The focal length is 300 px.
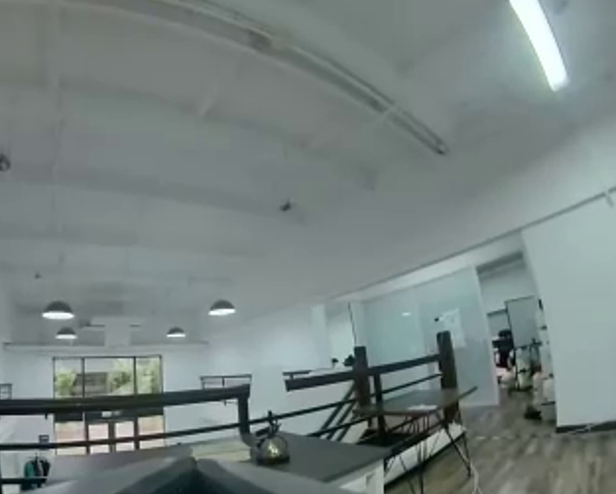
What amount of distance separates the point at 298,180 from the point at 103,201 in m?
2.771

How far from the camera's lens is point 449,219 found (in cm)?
393.3

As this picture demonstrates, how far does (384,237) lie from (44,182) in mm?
4684

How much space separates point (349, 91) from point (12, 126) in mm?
3330

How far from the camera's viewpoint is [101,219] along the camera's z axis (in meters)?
3.791

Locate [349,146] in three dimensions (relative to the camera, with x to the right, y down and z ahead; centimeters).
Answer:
(55.1, -125.9, 394.1)

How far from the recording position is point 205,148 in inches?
130.88

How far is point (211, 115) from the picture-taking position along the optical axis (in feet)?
9.538

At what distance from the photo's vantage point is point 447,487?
6.561ft

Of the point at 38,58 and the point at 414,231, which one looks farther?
the point at 414,231

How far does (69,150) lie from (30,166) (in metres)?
0.585

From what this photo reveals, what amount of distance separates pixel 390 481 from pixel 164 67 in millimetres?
4001

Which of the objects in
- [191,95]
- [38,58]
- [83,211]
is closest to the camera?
[38,58]

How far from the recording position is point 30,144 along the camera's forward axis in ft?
7.354

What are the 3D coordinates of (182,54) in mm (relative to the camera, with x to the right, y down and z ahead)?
(-904, -1660, 2186)

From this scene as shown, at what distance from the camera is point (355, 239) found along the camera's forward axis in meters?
4.887

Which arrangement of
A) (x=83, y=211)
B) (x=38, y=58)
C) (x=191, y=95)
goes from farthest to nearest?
(x=83, y=211) > (x=191, y=95) > (x=38, y=58)

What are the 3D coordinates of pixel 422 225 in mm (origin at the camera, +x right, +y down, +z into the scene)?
(1521, -305, 4187)

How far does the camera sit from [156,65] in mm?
2192

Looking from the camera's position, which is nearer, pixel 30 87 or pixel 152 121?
pixel 30 87

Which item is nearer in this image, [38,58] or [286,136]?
[38,58]

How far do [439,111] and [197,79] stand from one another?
2568 mm

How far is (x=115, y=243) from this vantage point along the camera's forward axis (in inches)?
165.55
